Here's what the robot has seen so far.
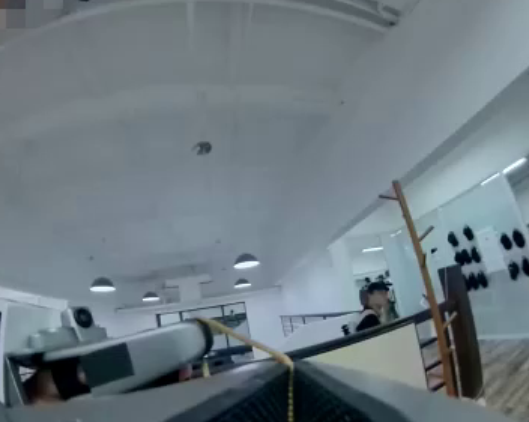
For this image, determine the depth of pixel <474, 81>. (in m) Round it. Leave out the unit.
1.1
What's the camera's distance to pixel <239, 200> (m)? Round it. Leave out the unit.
4.5
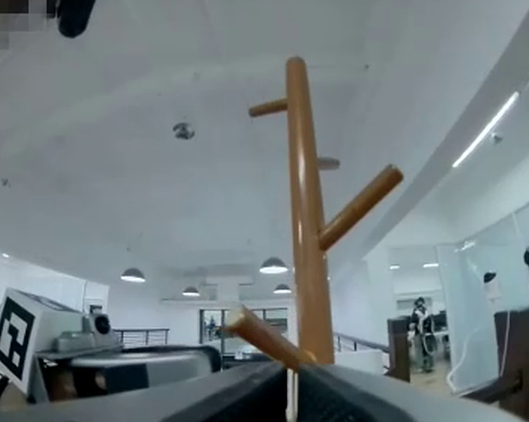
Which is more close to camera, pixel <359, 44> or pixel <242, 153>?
pixel <359, 44>
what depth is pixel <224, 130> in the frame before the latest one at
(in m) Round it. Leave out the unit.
3.0
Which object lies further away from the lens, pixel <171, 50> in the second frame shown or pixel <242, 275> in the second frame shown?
pixel <242, 275> in the second frame shown
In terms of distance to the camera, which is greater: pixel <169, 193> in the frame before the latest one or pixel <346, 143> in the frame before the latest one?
pixel <169, 193> in the frame before the latest one
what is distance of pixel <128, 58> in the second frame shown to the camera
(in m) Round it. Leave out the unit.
2.0
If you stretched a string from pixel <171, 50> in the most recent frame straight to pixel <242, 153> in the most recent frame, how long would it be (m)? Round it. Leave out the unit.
1.6
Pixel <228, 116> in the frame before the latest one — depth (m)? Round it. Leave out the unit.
2.8
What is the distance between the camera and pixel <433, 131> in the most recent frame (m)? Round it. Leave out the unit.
1.1
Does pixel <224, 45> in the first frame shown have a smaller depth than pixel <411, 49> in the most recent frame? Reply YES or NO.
NO
